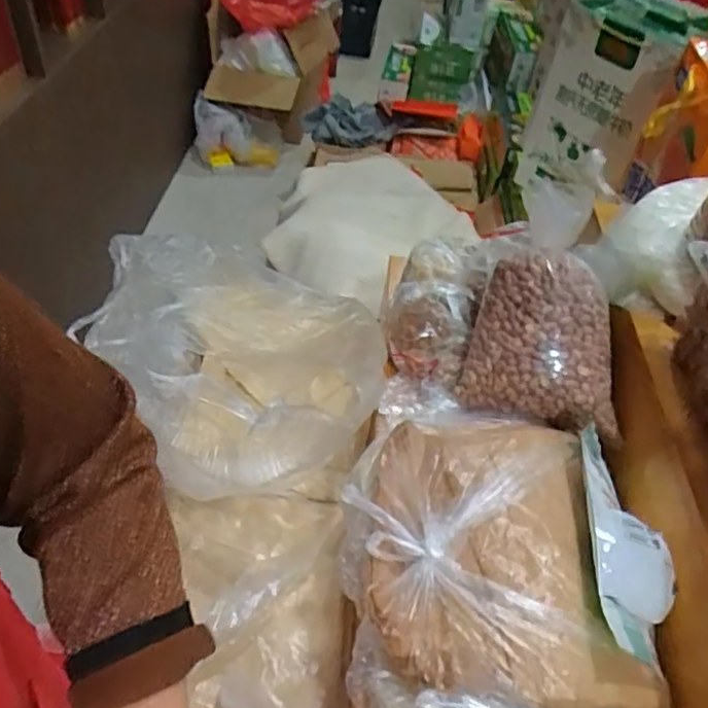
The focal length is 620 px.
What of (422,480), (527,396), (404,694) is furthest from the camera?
(527,396)

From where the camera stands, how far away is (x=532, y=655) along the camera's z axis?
0.531 m

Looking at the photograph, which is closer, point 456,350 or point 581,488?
point 581,488

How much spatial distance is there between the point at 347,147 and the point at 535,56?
0.686 metres

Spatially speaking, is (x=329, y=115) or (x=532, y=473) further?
(x=329, y=115)

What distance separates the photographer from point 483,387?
75.3 cm

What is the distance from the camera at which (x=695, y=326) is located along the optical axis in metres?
0.686

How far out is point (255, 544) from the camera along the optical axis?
0.806 meters

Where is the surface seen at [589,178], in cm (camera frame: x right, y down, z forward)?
(38.3, -28.6, 102.2)

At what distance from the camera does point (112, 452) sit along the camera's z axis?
0.356 m

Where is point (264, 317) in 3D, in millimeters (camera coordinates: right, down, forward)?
(-126, -52, 883)

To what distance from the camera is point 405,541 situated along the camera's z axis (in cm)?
59.7

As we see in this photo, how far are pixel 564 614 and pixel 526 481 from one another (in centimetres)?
13.6

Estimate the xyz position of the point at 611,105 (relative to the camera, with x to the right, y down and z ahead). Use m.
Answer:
(0.570, -0.550, 1.391)

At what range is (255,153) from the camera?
255.7 centimetres

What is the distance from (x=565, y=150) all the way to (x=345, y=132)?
0.903 meters

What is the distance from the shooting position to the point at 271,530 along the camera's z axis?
0.820 meters

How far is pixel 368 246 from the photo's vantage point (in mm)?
1485

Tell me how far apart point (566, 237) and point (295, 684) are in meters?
0.618

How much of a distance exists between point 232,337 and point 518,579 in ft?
1.528

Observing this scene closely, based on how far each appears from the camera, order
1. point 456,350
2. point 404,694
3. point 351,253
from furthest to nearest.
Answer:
point 351,253 > point 456,350 > point 404,694

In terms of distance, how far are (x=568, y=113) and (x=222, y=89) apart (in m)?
1.709

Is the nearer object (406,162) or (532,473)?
(532,473)
